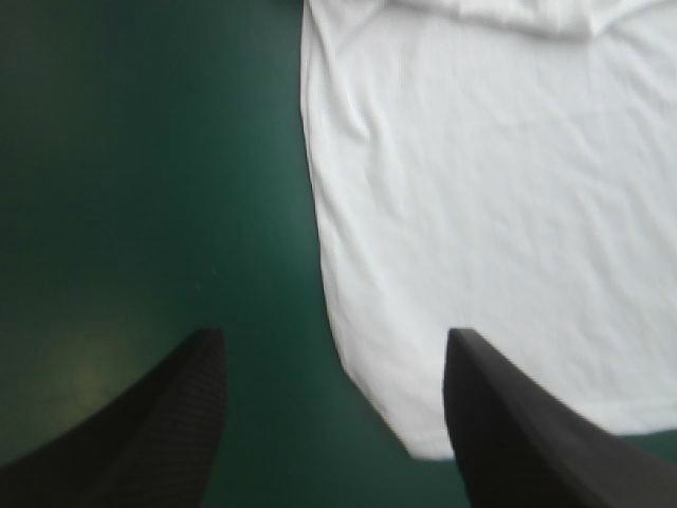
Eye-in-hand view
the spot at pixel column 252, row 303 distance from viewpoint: 32.7 cm.
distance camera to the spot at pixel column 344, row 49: 34.9 cm.
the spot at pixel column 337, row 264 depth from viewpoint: 32.6 cm.
